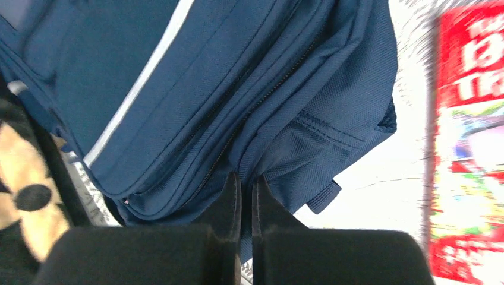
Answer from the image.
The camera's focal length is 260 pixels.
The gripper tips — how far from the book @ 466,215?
About 16.6 centimeters
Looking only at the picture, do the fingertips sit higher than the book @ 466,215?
Yes
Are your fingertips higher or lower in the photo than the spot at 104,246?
Higher
